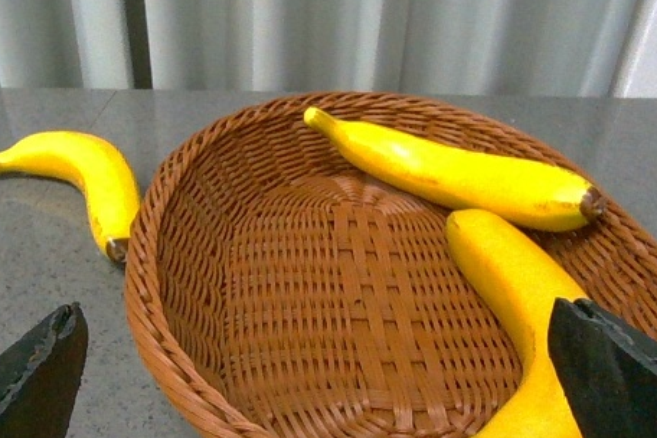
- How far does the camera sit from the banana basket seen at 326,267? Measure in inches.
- 13.7in
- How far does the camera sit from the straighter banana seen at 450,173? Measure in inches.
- 14.5in
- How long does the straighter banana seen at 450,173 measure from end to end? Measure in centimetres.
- 17.8cm
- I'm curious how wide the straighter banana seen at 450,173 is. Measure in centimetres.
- 4.0cm
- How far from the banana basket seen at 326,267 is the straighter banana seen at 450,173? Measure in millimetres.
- 102mm
